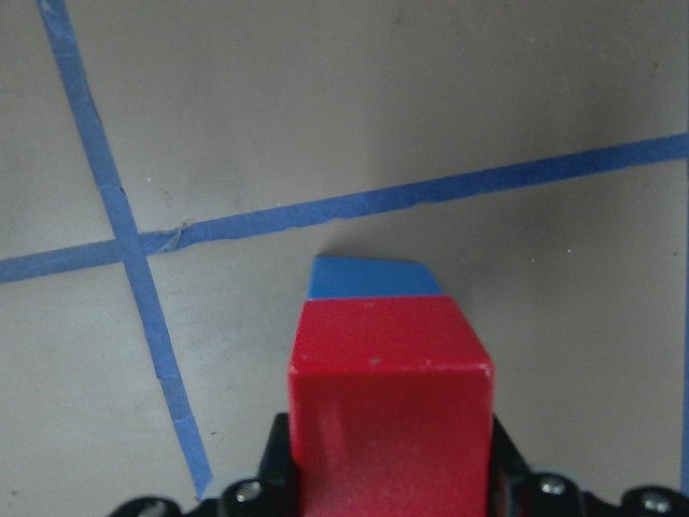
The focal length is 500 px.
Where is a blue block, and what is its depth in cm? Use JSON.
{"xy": [338, 277], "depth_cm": 18.9}
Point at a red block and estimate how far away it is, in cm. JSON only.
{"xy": [391, 374], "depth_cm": 11.7}
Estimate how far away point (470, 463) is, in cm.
12.0
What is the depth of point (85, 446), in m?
0.236
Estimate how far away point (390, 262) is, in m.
0.211
